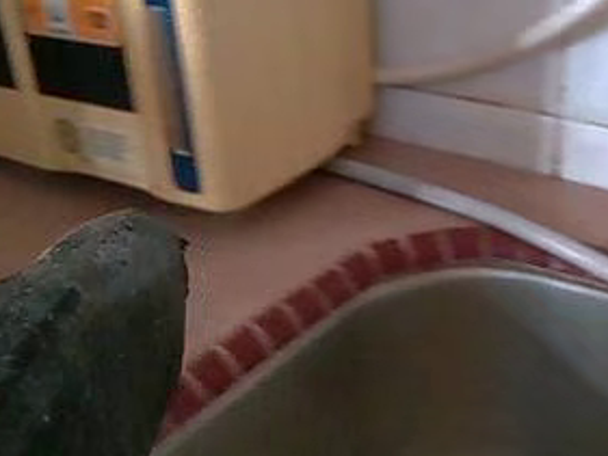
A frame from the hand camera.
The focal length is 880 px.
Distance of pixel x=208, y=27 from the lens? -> 15.2in
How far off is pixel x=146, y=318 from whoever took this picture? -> 3.5in
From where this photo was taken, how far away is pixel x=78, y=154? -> 18.3in
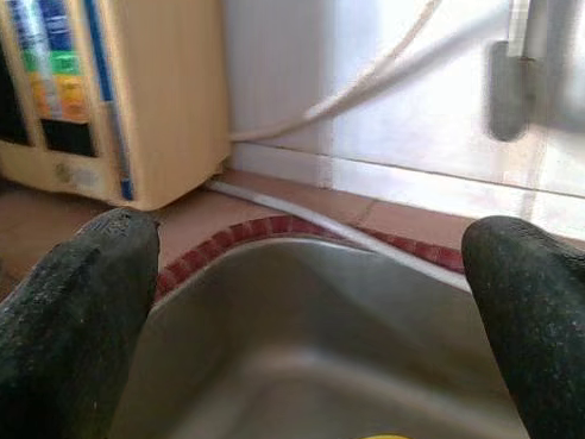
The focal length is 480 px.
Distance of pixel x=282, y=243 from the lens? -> 17.4in
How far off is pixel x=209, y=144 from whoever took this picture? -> 19.0in
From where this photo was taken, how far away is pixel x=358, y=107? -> 18.1in
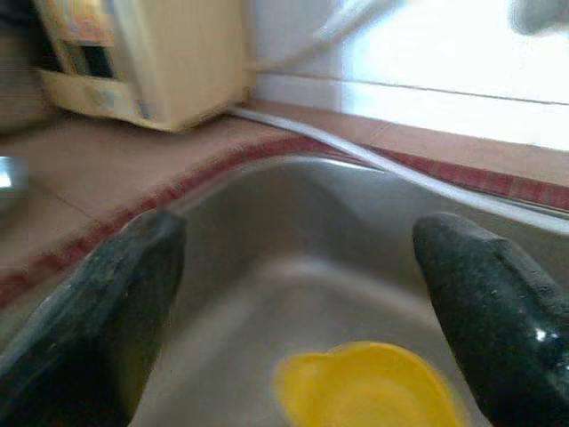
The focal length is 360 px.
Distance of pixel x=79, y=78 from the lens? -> 14.5in
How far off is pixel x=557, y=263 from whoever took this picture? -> 9.6in
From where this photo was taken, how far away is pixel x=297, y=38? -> 15.4in
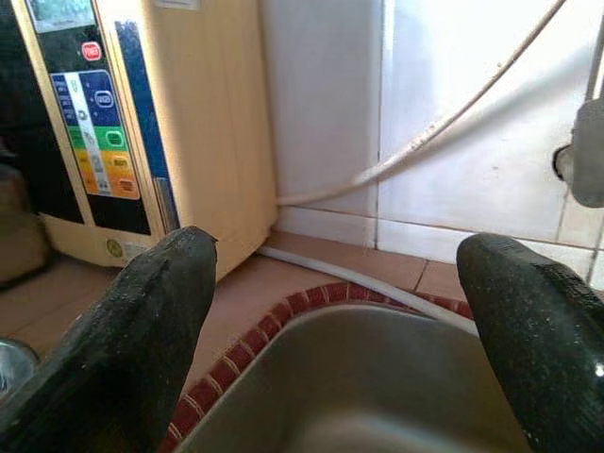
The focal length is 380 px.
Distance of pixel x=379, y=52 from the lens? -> 13.7in
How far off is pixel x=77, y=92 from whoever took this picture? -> 11.6in
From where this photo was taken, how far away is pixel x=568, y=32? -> 10.9in
